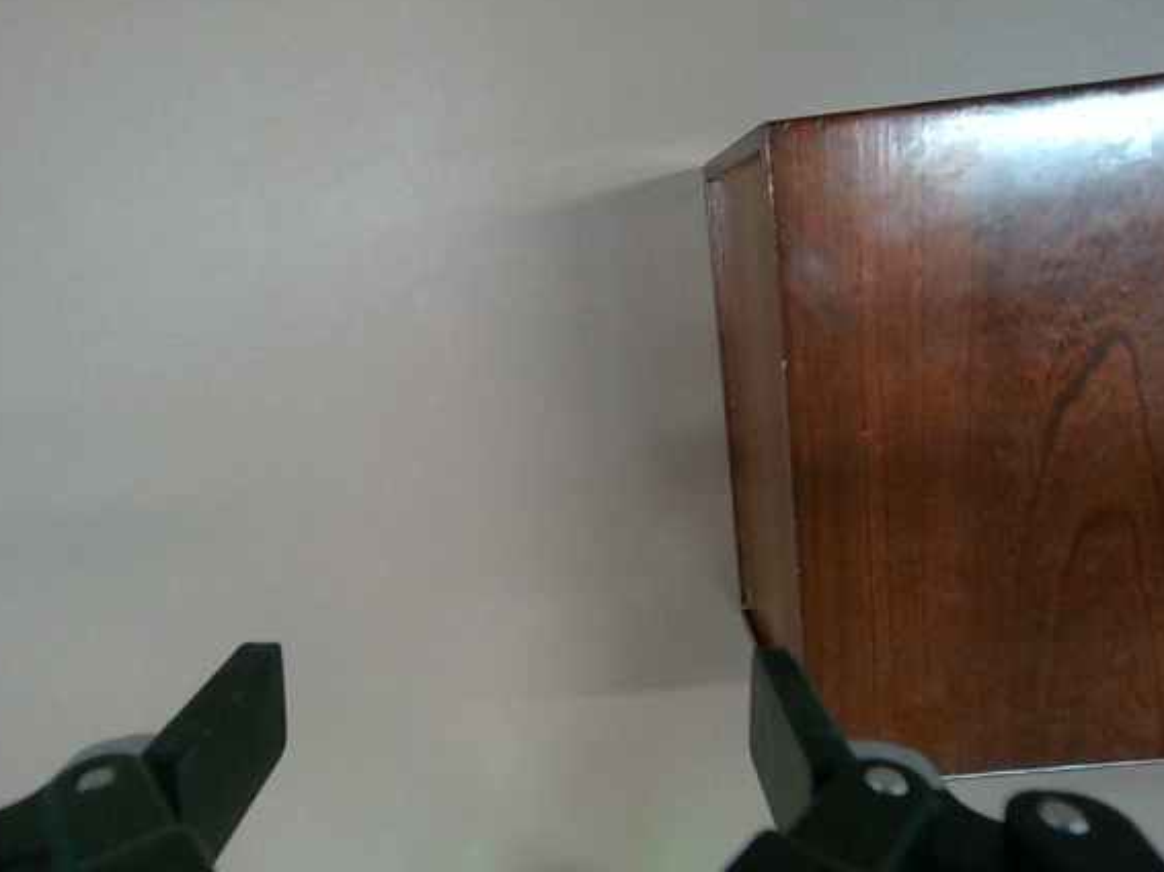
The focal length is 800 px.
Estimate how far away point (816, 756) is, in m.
0.115
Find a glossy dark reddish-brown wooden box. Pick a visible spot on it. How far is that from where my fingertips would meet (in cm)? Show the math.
Where the fingertips would meet: at (517, 689), depth ≈ 16.4 cm
Glossy dark reddish-brown wooden box: at (992, 421), depth ≈ 38.4 cm
Ahead = object depth − fingertip depth = 38.4 − 16.4 = 22.0 cm
Right of the fingertips ≈ 21.7 cm
Down from the fingertips ≈ -4.6 cm
Distance = √(ahead² + right² + down²) = √(22.0² + 21.7² + (-4.6)²) = 31.2 cm
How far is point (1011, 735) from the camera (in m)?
0.411
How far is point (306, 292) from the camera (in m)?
0.598
